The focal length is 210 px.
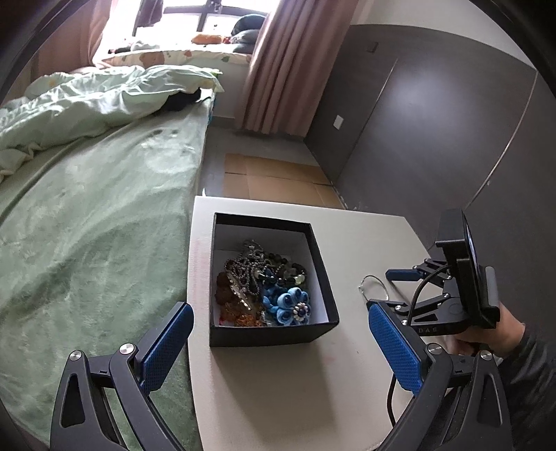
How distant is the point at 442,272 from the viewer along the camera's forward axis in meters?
0.221

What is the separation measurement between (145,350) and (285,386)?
0.145 meters

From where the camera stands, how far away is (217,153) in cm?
121.6

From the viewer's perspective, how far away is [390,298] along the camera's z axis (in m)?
0.268

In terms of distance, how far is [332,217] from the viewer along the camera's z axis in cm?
35.1

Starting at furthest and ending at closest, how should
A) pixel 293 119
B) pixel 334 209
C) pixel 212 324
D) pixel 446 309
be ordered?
pixel 293 119 > pixel 334 209 > pixel 446 309 > pixel 212 324

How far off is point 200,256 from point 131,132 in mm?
410

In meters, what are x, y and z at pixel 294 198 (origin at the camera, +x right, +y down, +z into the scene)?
(0.080, -0.228, 1.113)

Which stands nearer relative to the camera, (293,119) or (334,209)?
(334,209)

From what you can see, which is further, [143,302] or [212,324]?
[143,302]

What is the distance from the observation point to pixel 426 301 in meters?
0.193

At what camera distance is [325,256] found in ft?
0.941

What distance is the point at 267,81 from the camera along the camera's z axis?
1.163 m

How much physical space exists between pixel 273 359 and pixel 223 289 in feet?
0.269

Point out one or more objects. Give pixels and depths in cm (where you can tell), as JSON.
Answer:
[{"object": "black open box", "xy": [271, 278], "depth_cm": 18.6}, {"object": "green blanket", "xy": [87, 226]}, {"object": "blue flower brooch", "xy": [290, 307], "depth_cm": 17.0}, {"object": "dark wall panel", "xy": [434, 121], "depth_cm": 58.3}]

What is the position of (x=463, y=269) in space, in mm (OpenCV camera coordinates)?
(159, 25, 134)

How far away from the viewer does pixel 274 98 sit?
126.6 cm

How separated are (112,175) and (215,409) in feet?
1.208
